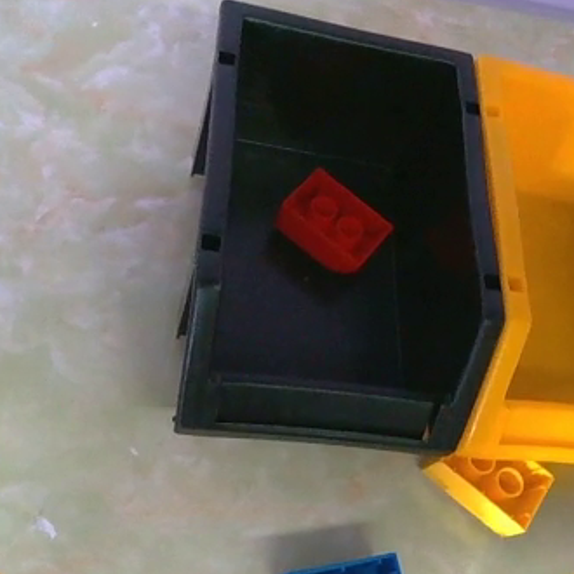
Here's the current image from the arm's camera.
The red lego is roughly 1.9 in across.
The black container is roughly 4.7 in across.
distance from the black container near 371,357 to the red lego near 322,214 is roughly 2.9 in
The span of the black container along its longest direction is 7.1 in.
The red lego sits 13.2 in from the camera.
